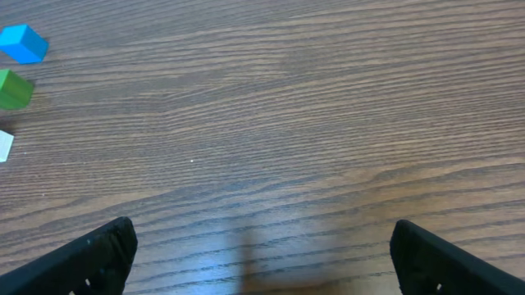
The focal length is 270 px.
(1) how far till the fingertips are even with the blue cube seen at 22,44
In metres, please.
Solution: 0.213
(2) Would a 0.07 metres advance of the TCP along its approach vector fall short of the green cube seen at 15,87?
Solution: Yes.
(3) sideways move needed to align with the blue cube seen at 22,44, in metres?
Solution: left: 0.247
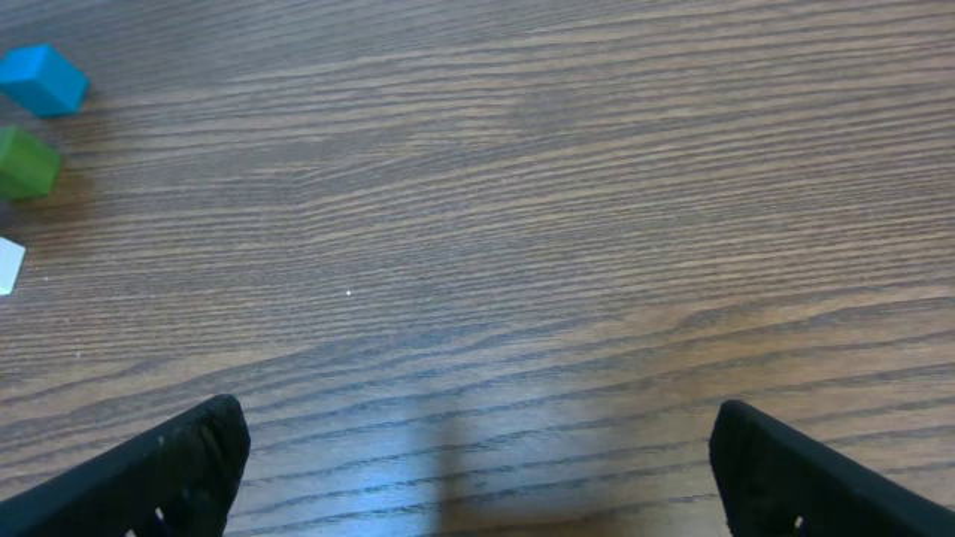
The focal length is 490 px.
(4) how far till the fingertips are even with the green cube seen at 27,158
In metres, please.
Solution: 0.174
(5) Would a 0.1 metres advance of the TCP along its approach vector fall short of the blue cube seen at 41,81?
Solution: Yes.
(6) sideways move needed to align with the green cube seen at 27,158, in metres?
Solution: left: 0.237
